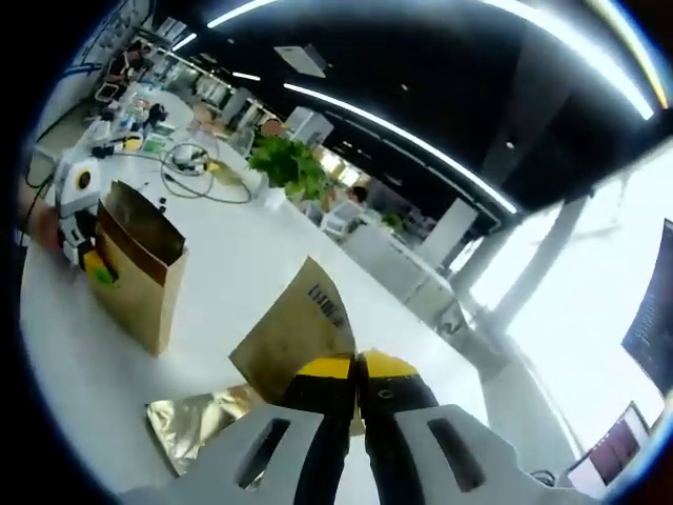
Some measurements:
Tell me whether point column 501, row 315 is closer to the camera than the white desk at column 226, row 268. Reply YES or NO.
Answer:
NO
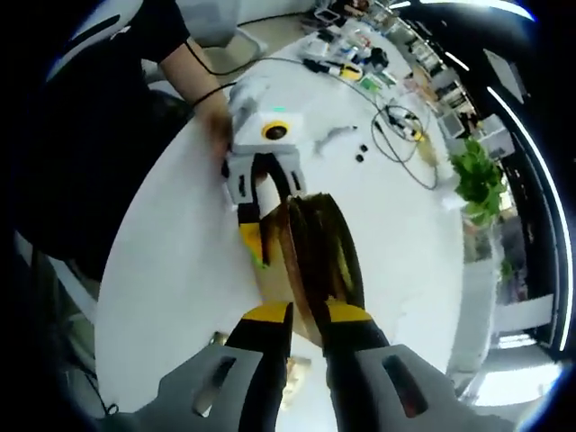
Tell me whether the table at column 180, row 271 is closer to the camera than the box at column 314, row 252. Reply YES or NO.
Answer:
NO
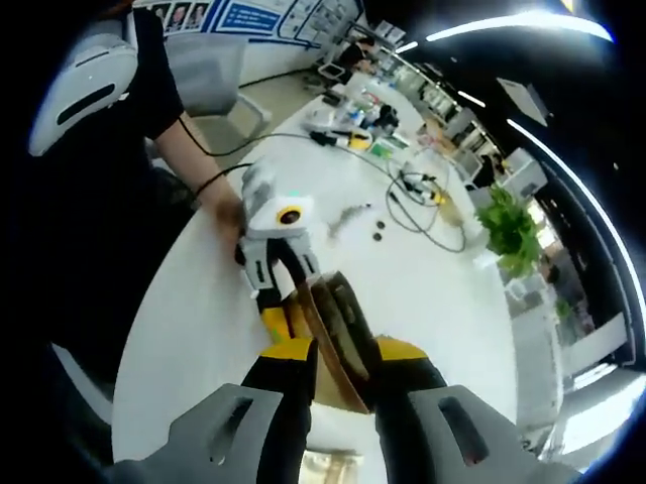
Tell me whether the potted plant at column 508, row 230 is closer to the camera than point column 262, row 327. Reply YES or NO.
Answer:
NO
